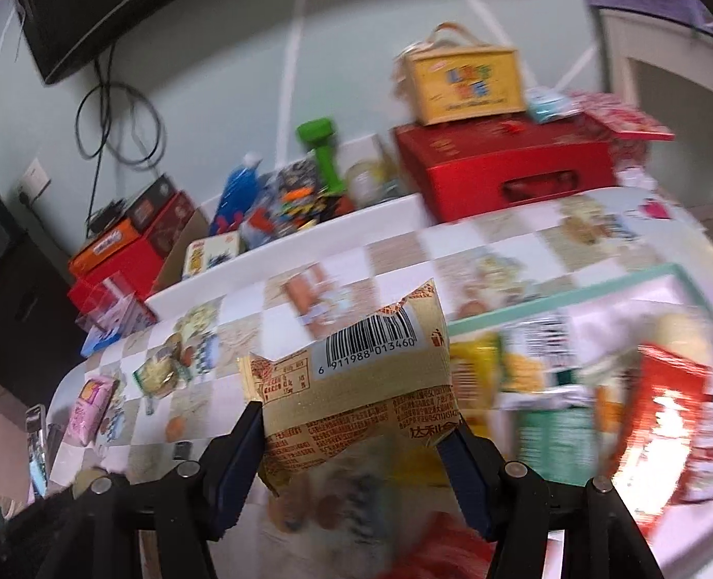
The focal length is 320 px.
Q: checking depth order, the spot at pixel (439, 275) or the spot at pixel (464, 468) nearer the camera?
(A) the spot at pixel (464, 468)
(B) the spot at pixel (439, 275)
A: (A)
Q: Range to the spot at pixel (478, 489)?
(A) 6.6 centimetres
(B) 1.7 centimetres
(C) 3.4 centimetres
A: (A)
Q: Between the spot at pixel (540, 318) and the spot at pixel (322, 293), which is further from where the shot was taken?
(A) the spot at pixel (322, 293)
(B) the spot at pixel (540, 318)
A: (A)
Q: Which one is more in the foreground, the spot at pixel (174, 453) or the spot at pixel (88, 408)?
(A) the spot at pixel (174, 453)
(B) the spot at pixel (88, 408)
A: (A)
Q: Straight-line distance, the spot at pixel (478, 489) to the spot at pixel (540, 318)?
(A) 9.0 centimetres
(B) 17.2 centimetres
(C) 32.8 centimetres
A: (B)
